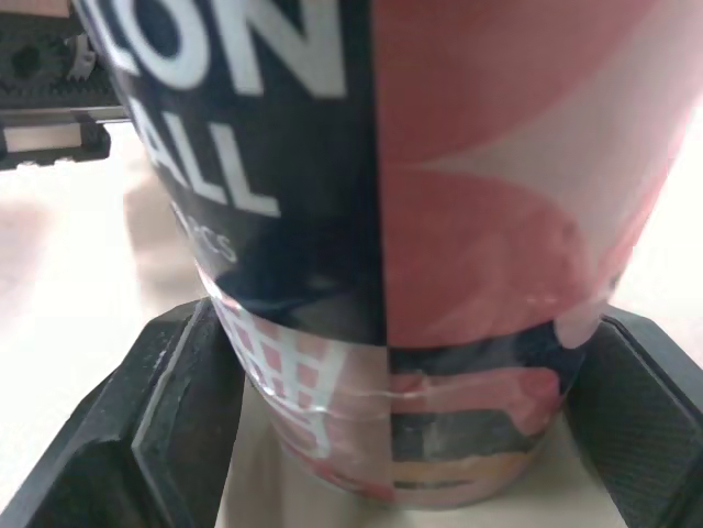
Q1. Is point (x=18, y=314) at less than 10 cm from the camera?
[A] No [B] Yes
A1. A

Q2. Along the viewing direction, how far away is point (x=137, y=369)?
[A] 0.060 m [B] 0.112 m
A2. A

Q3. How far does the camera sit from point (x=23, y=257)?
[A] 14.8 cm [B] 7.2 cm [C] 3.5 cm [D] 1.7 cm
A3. A

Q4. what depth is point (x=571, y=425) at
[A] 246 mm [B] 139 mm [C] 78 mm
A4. C

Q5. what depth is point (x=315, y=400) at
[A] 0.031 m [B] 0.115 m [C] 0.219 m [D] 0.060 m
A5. D

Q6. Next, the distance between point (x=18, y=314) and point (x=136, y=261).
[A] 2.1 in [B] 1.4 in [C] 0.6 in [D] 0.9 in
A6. B

